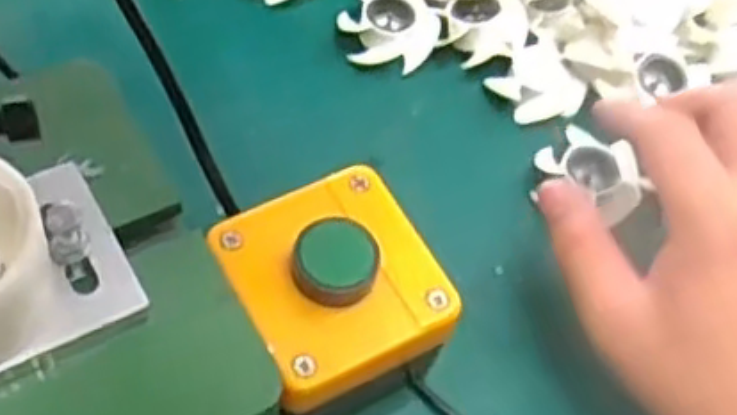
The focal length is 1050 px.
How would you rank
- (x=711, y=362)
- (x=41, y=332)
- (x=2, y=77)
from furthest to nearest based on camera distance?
(x=2, y=77), (x=711, y=362), (x=41, y=332)

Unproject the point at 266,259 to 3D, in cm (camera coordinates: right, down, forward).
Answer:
(-3.5, 1.8, 35.4)

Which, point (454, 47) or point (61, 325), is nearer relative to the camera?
point (61, 325)

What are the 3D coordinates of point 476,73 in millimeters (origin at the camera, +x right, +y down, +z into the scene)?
(48, -60, 477)

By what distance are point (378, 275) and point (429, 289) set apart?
0.71 inches

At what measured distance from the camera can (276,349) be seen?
0.336 metres

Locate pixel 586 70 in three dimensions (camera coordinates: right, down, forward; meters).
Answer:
(0.096, -0.061, 0.468)

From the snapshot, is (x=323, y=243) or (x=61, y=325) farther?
(x=323, y=243)

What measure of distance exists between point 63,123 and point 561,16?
9.01 inches

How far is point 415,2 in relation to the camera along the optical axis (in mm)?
476

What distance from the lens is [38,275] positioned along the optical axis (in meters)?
0.307

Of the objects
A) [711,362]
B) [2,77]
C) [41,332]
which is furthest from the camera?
[2,77]

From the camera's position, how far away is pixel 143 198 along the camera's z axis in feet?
1.345

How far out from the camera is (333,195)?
14.51 inches

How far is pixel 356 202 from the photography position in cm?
36.9

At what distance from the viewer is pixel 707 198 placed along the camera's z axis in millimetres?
343

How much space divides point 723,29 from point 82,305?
311mm

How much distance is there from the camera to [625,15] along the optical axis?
18.65 inches

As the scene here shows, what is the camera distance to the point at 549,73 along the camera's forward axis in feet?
1.554

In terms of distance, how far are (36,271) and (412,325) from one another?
0.402 feet

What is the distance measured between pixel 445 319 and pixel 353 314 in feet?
0.102

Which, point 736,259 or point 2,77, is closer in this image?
point 736,259
